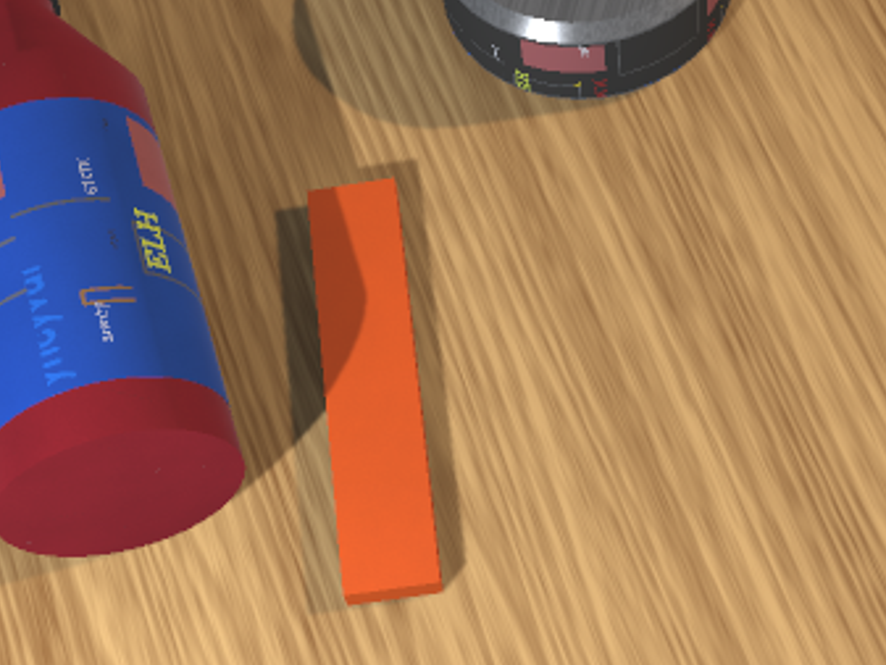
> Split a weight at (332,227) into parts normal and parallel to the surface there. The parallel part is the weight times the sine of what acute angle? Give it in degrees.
0
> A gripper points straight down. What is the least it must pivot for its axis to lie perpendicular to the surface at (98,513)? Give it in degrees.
90
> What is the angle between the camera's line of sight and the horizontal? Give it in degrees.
61
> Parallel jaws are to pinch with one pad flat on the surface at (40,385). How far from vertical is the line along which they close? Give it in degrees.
14
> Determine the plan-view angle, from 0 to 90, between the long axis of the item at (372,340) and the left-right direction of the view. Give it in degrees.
84
